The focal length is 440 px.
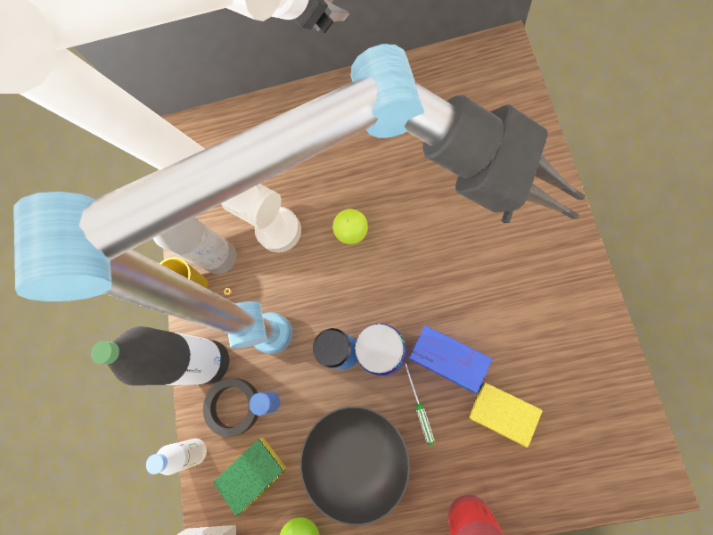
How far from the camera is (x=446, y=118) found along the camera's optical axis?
0.44 meters

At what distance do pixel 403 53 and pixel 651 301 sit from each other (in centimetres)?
134.4

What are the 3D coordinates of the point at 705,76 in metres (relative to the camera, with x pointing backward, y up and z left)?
(-1.549, 0.672, -1.226)

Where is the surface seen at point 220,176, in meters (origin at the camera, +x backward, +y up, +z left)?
(-0.358, 0.074, 0.110)

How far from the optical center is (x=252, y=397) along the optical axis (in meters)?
0.80

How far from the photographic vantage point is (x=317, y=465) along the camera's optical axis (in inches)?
31.25

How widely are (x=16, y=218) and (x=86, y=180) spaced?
176.3 cm

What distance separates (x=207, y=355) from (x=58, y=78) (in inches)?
20.88

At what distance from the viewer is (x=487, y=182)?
459 millimetres

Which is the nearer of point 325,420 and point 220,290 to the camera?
point 325,420

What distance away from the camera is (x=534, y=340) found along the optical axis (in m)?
0.81

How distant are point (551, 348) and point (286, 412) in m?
0.51

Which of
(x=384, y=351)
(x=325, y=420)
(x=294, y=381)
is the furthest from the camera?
(x=294, y=381)

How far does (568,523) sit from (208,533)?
2.005ft

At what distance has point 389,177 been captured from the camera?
3.060 feet

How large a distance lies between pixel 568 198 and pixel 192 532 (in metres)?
0.94

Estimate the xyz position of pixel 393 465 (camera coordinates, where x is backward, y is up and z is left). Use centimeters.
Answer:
(-78.1, -35.1, -6.6)

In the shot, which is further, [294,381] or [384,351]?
[294,381]

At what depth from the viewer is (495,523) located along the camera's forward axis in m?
0.63

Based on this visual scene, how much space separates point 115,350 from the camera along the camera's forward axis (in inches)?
23.53

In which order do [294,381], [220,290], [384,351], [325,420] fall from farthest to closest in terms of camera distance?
1. [220,290]
2. [294,381]
3. [325,420]
4. [384,351]

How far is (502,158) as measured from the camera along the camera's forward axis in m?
0.46

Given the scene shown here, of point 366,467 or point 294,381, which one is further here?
point 294,381
